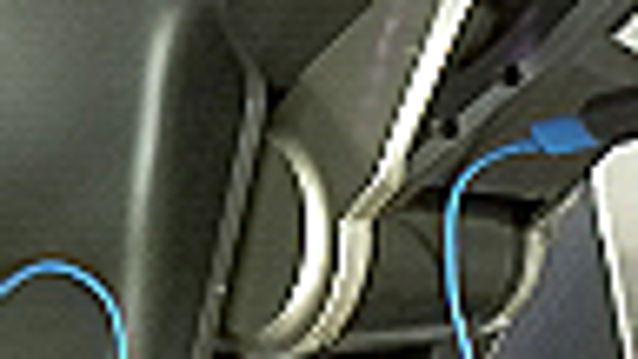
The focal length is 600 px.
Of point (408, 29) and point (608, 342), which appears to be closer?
point (408, 29)

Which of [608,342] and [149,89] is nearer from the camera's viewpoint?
[149,89]

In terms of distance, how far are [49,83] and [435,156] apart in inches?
6.79

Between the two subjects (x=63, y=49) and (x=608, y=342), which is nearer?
(x=63, y=49)

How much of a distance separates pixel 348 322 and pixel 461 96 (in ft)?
0.369

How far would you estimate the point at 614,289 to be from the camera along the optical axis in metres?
1.563

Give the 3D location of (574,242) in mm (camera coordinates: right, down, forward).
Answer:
(550, 141, 1385)

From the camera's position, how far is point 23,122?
252 mm

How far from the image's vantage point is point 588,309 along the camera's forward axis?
1.503 metres

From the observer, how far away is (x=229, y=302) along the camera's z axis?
11.77 inches

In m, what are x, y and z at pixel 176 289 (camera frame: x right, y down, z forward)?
(-0.073, 0.056, 0.295)

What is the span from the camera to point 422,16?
255 mm

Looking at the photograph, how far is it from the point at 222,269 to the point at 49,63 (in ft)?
0.411

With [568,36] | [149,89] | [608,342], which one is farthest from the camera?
[608,342]

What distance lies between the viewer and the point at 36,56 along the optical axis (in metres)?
0.254

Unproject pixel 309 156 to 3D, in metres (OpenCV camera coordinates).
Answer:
(-0.005, -0.011, 0.281)

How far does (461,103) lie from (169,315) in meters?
0.172

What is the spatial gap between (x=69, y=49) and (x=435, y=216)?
192mm

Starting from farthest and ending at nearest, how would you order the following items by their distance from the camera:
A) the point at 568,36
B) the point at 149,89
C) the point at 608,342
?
1. the point at 608,342
2. the point at 149,89
3. the point at 568,36

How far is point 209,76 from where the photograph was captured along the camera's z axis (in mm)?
292

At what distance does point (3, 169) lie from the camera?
247 millimetres

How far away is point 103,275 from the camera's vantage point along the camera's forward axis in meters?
0.284

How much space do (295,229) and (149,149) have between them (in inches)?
3.39
